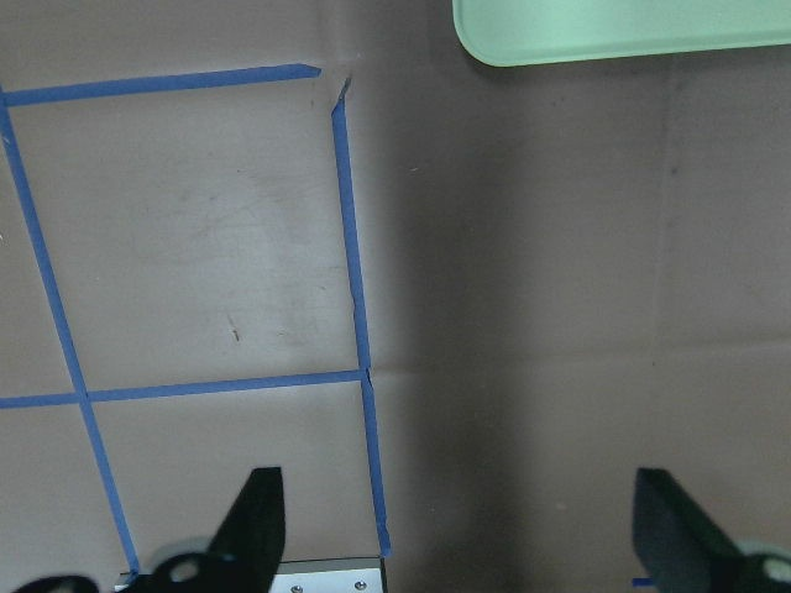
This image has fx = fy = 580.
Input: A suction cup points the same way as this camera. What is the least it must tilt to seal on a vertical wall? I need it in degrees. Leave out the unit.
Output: 70
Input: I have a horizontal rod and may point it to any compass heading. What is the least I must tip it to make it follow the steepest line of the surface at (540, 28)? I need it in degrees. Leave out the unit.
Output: 0
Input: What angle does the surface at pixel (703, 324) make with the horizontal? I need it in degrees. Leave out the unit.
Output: 0
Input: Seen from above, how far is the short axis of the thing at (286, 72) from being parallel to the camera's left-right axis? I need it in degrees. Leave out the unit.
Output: 84
